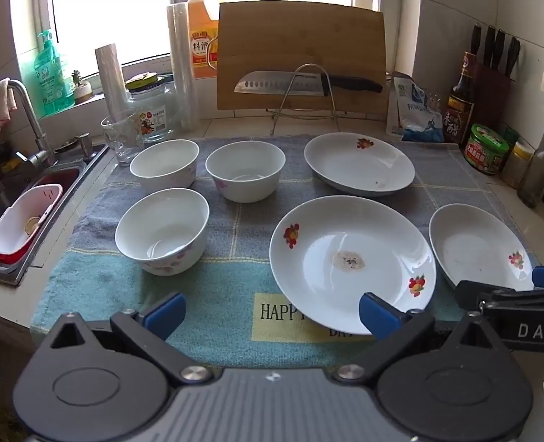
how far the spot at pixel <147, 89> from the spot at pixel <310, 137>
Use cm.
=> 34.3
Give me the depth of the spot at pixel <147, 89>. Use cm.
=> 45.5
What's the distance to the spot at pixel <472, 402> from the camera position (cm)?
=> 3.7
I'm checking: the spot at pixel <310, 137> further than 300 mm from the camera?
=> Yep
